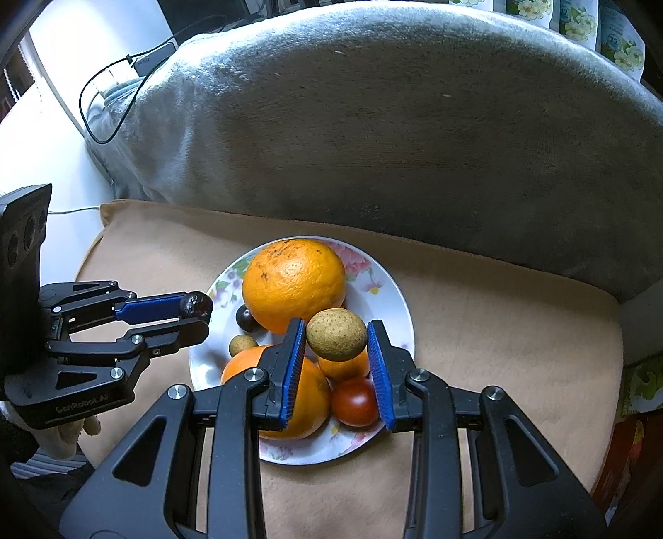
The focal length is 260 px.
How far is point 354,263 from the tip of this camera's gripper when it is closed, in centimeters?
7.3

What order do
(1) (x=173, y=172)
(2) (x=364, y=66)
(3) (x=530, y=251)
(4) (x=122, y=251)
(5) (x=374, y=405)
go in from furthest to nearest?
(4) (x=122, y=251), (1) (x=173, y=172), (3) (x=530, y=251), (5) (x=374, y=405), (2) (x=364, y=66)

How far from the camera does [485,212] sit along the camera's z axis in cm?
14.5

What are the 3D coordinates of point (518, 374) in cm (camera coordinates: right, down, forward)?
(13.6, 8.2, 13.8)

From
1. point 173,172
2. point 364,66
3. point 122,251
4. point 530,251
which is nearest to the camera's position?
point 364,66

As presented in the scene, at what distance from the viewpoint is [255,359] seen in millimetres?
137

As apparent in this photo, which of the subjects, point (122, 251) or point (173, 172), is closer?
point (173, 172)

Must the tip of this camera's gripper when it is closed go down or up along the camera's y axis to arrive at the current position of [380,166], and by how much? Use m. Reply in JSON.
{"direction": "up", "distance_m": 0.096}

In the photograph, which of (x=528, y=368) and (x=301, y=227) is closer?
(x=528, y=368)

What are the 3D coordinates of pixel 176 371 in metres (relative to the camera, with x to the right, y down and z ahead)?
(-0.155, 0.108, 0.203)

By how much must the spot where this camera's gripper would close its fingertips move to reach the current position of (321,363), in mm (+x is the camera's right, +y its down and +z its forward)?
(-8, 27, 23)

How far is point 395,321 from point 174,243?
28.6 cm

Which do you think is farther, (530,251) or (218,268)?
(218,268)

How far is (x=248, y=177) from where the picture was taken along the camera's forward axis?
0.19 meters

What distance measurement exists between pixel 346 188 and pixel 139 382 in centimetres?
29.4

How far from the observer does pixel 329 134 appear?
0.14 meters

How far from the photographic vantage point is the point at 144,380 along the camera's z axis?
0.661ft

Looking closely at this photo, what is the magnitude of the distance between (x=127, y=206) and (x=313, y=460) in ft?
1.61

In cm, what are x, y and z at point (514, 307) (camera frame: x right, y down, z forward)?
(14.2, 3.5, 16.1)

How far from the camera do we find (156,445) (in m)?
0.05

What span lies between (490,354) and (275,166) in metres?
0.21

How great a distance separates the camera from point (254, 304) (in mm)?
149

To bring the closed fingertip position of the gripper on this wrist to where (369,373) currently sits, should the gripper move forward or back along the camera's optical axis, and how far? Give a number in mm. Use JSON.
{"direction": "forward", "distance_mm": 23}

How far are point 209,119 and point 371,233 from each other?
157mm

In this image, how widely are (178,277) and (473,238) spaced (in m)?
0.30

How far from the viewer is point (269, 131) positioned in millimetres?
146

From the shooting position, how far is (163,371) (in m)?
0.20
